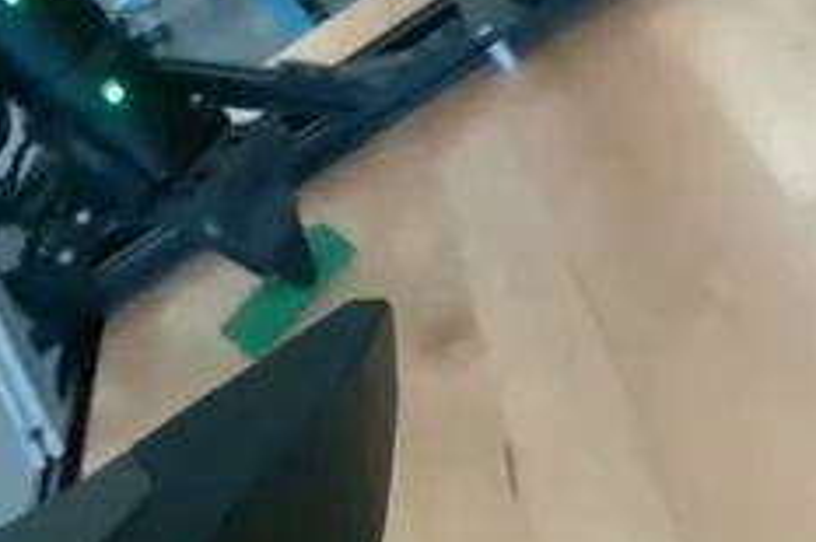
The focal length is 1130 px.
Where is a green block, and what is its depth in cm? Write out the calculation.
Location: (267, 312)
Endpoints: (239, 349), (341, 234)
Apparent size = sqrt((341 - 239)**2 + (349 - 234)**2) = 154 px
Real size ~ 7.8 cm
Depth = focal length * real size / apparent size = 1130 * 7.8 / 154 = 57.2 cm
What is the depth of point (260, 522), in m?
0.067
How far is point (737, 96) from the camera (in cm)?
51.1
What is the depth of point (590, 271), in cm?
47.8
